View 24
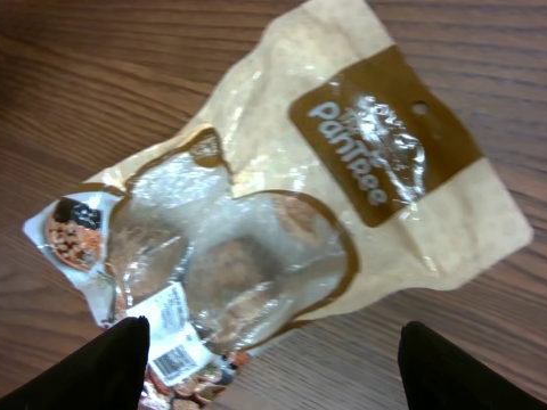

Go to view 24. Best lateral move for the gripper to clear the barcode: right.
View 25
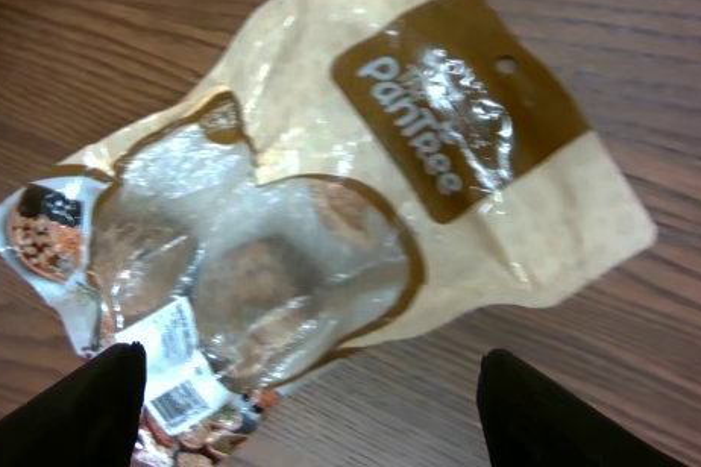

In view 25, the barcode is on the left.
